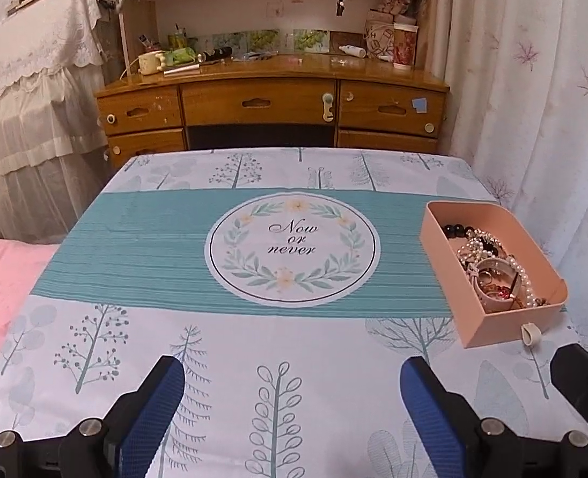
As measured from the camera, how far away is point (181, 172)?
1.747 feet

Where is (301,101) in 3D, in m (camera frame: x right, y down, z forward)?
(0.024, -0.426, 0.959)

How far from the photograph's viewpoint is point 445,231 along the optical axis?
0.382 meters

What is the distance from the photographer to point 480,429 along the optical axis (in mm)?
65

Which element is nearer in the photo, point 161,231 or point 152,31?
point 161,231

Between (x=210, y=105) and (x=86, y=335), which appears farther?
(x=210, y=105)

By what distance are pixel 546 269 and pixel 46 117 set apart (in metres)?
1.402

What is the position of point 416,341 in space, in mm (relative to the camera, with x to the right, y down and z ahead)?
(112, 91, 275)

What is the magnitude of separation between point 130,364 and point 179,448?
0.094 meters

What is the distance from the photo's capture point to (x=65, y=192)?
107.9 cm

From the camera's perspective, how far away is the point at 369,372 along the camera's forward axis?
254 mm

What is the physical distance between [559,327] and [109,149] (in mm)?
1378

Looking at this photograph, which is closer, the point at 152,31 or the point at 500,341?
the point at 500,341

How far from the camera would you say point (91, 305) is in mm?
308

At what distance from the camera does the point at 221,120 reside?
101.4 cm

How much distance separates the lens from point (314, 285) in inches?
13.06

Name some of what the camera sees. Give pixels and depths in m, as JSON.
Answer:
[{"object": "pink open box", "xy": [512, 328], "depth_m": 0.252}]

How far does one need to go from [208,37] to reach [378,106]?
901 mm
